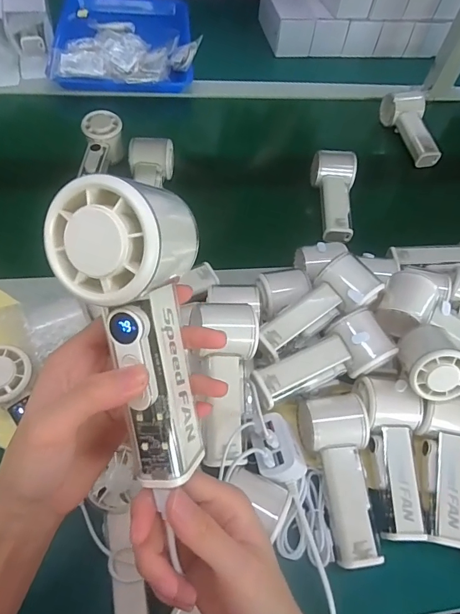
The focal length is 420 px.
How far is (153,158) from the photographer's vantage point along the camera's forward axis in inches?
23.70

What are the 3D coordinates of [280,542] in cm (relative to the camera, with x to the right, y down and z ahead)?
(4.8, 22.1, 39.4)

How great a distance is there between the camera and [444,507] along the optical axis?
401mm

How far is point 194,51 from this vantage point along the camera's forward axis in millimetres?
760

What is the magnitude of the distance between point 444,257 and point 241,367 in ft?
1.112

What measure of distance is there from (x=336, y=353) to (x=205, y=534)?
25.8cm

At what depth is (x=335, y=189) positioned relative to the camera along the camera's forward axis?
61.5 centimetres

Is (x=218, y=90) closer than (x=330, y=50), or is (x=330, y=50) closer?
(x=218, y=90)

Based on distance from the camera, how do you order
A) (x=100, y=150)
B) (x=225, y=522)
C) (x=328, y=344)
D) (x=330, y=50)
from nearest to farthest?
(x=225, y=522) → (x=328, y=344) → (x=100, y=150) → (x=330, y=50)

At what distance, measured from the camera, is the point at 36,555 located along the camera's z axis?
0.803ft

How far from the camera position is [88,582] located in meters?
0.377

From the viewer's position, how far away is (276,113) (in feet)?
3.679

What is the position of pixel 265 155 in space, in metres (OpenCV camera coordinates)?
(0.099, -0.426, 1.179)

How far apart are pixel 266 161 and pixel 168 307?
1.062 metres

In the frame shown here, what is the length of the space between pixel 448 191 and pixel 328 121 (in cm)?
39.7

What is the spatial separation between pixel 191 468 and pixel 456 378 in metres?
0.297

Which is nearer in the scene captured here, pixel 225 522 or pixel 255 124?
pixel 225 522

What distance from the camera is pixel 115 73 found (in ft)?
2.404

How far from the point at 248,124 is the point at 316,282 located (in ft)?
2.692

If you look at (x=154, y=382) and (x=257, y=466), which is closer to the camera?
(x=154, y=382)

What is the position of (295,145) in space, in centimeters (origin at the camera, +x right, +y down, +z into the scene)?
(18.0, -44.2, 114.8)

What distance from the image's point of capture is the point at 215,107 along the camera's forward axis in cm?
112.6

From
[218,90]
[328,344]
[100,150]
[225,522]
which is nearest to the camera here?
[225,522]
